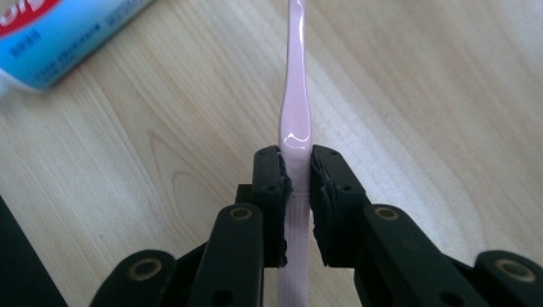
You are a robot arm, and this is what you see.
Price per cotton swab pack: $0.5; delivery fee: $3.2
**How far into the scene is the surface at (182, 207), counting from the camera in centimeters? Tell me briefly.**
Depth: 17.1 cm.

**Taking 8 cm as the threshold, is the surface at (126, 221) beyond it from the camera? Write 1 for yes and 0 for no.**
1

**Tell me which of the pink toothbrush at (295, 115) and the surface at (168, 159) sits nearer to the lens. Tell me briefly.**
The pink toothbrush at (295, 115) is closer to the camera.

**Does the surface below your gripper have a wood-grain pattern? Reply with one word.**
Yes

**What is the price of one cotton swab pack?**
One cotton swab pack costs $0.5.

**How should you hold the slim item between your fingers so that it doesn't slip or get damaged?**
Keep a steady, moderate grip on its handle, without squeezing too hard.

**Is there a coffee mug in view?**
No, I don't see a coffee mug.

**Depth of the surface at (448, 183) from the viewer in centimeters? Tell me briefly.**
Somewhere near 16.6 cm.

